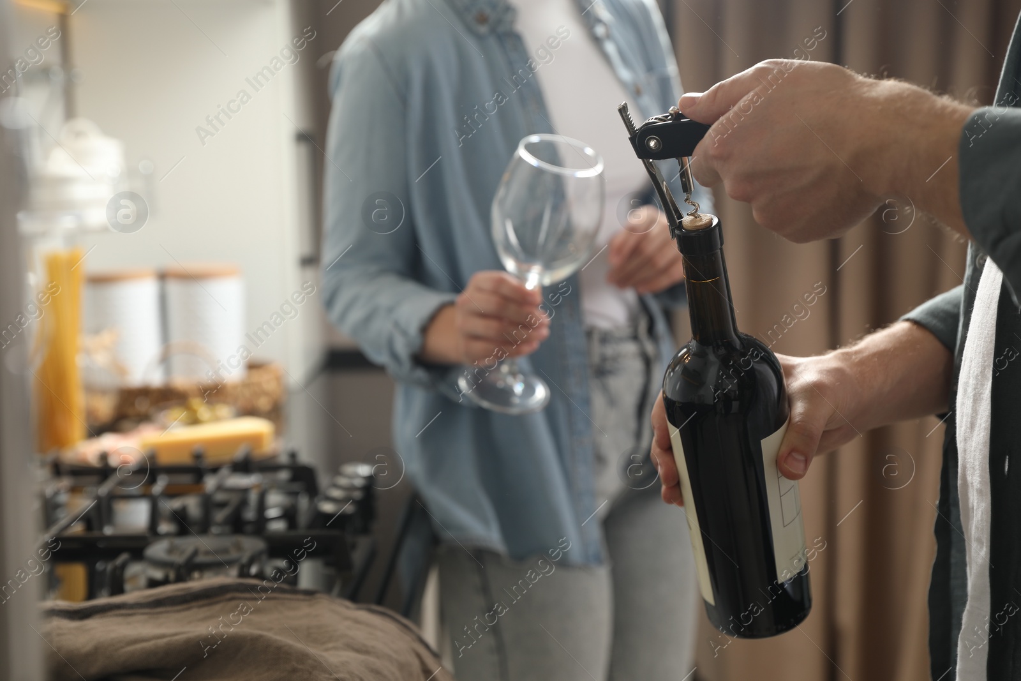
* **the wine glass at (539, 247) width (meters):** 0.09
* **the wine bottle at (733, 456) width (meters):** 0.07
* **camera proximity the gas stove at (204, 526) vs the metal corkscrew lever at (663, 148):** metal corkscrew lever
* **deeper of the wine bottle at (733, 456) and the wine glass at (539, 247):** wine glass
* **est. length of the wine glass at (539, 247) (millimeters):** 252
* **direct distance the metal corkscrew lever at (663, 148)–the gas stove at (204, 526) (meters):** 0.65
